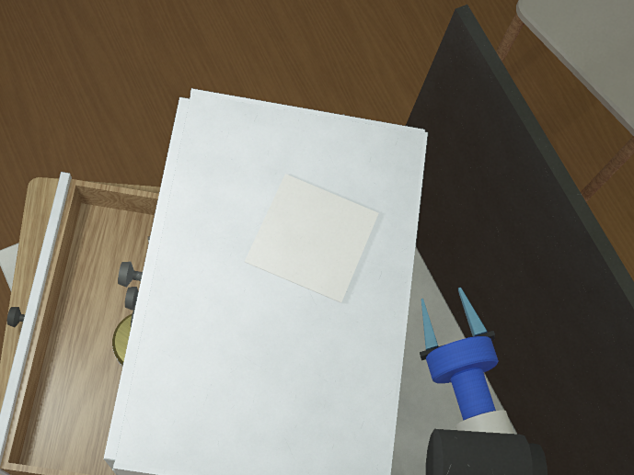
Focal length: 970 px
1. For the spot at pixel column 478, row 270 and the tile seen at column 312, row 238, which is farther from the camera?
The spot at pixel column 478, row 270.
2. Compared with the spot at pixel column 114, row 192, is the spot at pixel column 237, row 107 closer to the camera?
Yes.
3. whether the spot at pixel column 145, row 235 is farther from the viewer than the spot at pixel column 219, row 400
Yes.
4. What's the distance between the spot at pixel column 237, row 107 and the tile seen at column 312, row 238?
0.17 metres.
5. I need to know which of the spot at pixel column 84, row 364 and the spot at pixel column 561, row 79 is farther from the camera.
The spot at pixel column 561, row 79.
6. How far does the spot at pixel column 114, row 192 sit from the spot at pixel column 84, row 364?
0.24 metres.
